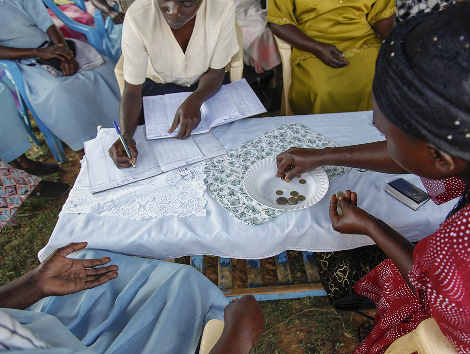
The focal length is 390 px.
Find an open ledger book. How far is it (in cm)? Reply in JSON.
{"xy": [146, 158], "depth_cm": 110.8}
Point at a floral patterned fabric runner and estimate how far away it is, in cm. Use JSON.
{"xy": [247, 156], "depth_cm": 109.5}
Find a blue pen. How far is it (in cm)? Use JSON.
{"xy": [123, 142], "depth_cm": 106.0}
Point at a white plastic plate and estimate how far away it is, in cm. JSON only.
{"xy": [271, 183], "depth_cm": 102.2}
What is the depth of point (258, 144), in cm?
113.6
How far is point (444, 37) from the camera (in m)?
0.605
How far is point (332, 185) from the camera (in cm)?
101.0
